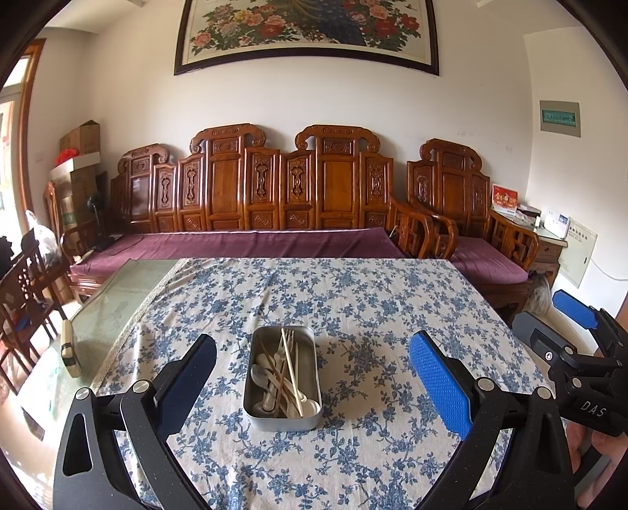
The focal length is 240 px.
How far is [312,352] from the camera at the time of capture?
48.3cm

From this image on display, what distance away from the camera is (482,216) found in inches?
55.92

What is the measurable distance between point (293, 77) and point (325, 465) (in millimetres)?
1746

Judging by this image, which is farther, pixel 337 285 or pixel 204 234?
pixel 204 234

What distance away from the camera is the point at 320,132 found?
1296mm

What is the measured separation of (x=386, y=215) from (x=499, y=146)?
3.943ft

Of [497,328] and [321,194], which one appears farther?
[321,194]

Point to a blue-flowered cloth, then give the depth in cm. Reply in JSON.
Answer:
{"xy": [353, 298], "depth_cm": 66.2}

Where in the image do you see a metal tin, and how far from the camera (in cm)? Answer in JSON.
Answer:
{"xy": [282, 376], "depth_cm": 39.1}

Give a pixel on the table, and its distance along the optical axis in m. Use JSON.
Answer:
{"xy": [118, 298], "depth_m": 0.603}

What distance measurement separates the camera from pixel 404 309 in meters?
0.616

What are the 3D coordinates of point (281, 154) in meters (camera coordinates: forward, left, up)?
(1.348, 0.197, 0.683)

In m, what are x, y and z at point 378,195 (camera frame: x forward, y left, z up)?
(1.415, -0.402, 0.446)

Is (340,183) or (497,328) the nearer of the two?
(497,328)

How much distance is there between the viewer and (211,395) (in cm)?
37.5

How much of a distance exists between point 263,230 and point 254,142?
0.560m

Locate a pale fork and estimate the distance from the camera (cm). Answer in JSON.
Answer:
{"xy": [287, 339], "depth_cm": 47.2}

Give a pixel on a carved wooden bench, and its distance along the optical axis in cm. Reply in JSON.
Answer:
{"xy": [251, 196], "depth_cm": 141.1}

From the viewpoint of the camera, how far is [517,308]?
1.036 metres

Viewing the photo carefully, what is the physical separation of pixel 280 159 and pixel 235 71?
0.731 m

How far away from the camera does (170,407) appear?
0.066 meters

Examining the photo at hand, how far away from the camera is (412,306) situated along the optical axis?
2.060 ft
